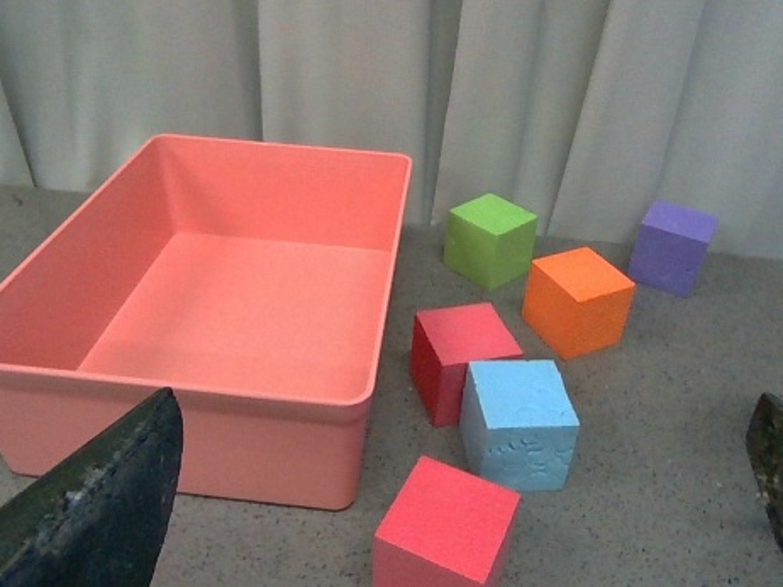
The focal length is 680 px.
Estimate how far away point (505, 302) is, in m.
0.618
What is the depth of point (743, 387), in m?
0.536
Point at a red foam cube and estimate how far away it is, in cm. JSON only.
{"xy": [461, 358], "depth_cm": 45.0}
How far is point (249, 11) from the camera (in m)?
0.643
